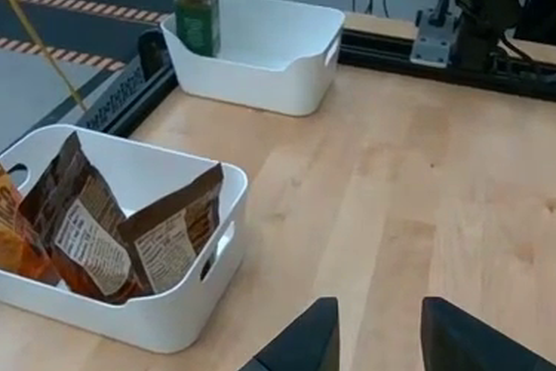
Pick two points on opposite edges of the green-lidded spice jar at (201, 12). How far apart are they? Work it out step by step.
Real span ~ 4.7 cm
Edges: (175, 14), (218, 12)
Span in the image = sqrt((218 - 175)**2 + (14 - 12)**2) = 43 px
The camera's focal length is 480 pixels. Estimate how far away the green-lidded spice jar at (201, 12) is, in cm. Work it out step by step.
Depth = focal length * real span / span in the image = 480 * 4.7 / 43 = 52.5 cm
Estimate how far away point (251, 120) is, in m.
0.57
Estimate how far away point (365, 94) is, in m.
0.63
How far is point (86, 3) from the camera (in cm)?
279.0
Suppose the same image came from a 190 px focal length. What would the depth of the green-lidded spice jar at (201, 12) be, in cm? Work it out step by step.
Depth = focal length * real span / span in the image = 190 * 4.7 / 43 = 20.8 cm
